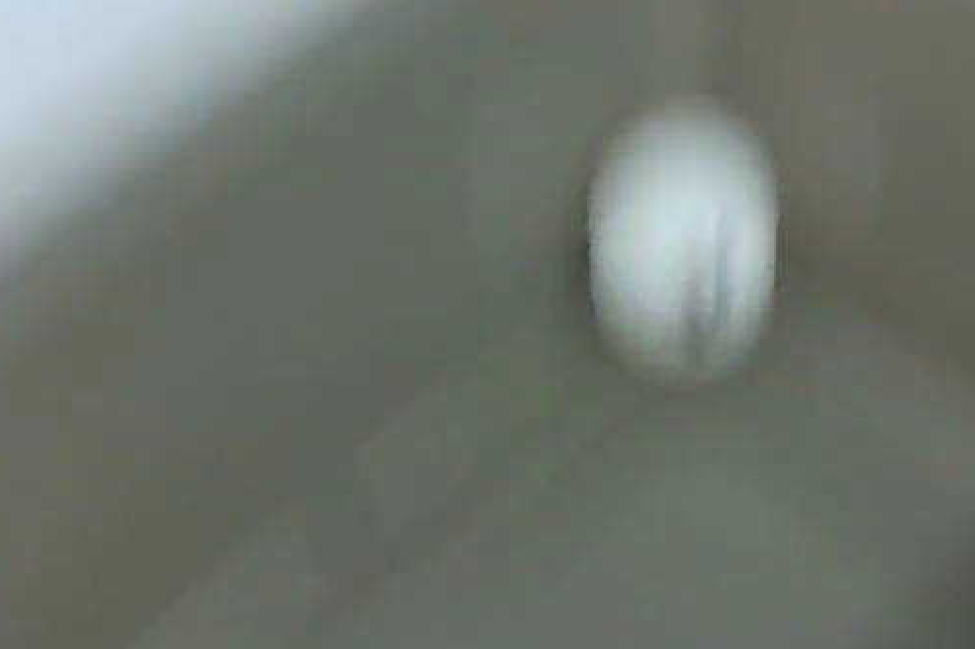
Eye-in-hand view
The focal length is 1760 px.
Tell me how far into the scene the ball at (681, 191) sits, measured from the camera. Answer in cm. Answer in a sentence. The ball at (681, 191) lies at roughly 35.0 cm from the camera.
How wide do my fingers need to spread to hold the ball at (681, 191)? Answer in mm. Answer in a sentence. Measured across, the ball at (681, 191) comes to 38 mm.
